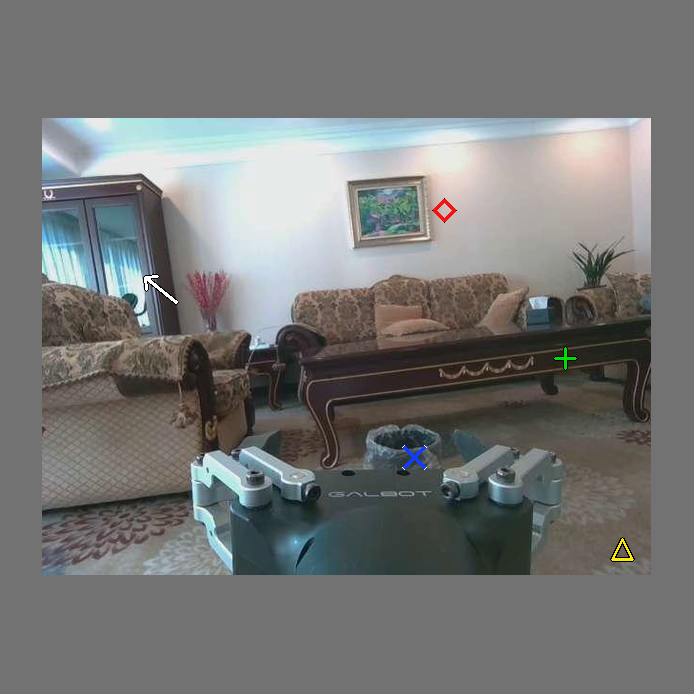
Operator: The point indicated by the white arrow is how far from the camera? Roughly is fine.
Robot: 3.3 m.
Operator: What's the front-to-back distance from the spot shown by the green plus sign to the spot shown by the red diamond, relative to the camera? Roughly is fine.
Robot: 2.1 m.
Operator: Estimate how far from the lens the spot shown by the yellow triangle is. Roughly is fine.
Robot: 1.0 m.
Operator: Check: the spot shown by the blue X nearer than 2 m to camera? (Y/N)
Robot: Y.
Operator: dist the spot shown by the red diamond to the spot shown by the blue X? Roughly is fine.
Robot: 3.4 m.
